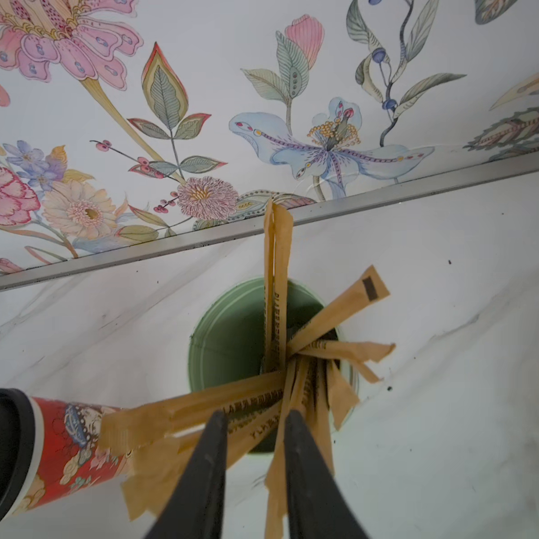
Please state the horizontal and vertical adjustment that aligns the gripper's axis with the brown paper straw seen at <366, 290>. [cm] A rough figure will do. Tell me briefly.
Adjust 5 centimetres right and 1 centimetre up.
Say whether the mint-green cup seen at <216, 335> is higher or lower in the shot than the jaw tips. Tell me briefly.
The mint-green cup seen at <216, 335> is higher in the shot.
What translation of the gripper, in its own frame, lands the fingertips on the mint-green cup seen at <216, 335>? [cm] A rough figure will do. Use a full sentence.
The gripper should go 3 centimetres left, 6 centimetres down and 11 centimetres forward.
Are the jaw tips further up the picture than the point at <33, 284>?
No.
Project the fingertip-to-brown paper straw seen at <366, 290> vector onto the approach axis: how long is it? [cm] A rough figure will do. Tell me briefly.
Roughly 6 centimetres.
